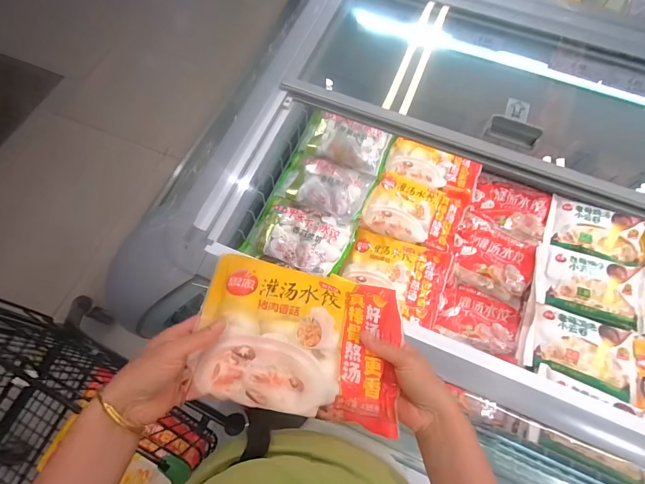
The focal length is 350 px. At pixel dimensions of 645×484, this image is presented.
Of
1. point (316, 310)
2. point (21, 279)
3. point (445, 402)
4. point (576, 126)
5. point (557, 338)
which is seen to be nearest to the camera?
point (445, 402)

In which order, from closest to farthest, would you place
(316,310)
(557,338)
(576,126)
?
(316,310) < (557,338) < (576,126)

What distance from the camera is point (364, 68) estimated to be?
805 mm

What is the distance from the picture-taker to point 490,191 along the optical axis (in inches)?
38.21

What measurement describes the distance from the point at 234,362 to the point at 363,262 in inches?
19.68

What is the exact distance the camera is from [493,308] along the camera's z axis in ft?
2.89

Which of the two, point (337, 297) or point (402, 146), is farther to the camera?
point (402, 146)

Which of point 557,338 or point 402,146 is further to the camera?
point 402,146

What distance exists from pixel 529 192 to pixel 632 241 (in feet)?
0.87

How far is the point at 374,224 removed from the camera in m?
0.84

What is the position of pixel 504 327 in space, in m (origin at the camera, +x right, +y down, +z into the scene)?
(0.451, 0.211, 0.859)

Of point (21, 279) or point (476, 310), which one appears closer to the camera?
point (476, 310)

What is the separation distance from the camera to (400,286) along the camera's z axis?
0.78m

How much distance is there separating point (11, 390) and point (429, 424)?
41.18 inches

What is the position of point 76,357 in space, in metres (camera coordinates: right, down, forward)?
(-0.638, 0.300, 0.916)

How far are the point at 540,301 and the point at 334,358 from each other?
26.03 inches

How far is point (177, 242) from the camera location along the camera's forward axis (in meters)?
0.49

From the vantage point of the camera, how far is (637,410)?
710 mm

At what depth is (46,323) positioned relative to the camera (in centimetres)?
89.9

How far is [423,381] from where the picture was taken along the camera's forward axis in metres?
0.37

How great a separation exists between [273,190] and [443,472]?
0.67m

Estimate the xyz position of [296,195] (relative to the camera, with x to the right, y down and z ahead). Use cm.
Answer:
(-6.5, -11.5, 86.2)

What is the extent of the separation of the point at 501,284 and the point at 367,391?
2.120 ft
